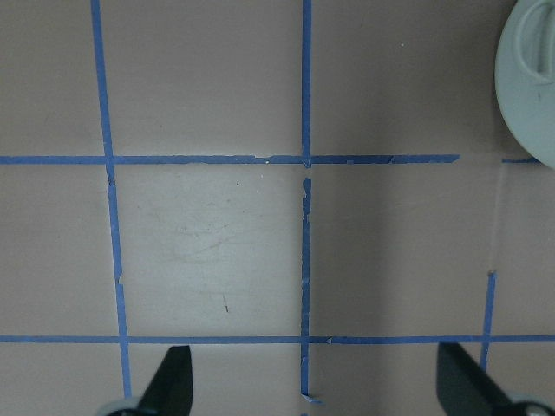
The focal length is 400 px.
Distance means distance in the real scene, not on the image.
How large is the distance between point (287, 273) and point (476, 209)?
24.6 cm

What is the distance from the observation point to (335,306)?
20.46 inches

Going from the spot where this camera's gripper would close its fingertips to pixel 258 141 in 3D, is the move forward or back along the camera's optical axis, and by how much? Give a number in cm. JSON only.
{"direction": "forward", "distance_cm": 31.6}

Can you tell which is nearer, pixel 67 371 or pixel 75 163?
pixel 75 163

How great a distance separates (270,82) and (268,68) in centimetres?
1.6

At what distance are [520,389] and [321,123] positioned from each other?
451 mm

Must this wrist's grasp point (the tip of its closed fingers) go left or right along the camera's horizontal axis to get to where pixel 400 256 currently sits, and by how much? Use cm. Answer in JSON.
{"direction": "right", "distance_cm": 13.9}

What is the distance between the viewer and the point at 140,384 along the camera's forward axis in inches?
21.37

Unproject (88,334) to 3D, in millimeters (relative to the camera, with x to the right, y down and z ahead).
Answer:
(-252, 165, 528)

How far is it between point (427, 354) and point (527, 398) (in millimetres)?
159

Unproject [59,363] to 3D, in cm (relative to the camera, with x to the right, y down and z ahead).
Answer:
(-29.5, 20.6, 53.7)

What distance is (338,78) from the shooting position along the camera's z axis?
0.462 meters

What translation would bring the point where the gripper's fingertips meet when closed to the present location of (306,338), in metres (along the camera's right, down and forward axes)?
(0.023, 0.112, 0.369)

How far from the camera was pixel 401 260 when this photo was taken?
50.7cm

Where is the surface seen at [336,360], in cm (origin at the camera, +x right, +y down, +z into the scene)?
(7.5, 20.1, 53.6)

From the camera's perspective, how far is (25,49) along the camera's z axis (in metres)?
0.455

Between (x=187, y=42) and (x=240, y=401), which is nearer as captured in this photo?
(x=187, y=42)

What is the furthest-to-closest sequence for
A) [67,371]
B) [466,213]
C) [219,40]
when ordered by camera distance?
[67,371] > [466,213] > [219,40]

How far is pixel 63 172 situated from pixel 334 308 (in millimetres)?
374

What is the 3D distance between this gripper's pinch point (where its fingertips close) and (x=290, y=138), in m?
0.346

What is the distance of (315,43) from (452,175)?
225mm

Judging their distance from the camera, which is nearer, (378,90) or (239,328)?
(378,90)

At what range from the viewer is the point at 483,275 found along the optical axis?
51.2cm

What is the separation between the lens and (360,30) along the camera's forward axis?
1.481ft

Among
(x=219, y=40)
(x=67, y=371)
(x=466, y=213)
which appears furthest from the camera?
(x=67, y=371)

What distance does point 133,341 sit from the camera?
0.530 m

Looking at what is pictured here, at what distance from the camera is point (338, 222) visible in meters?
0.497
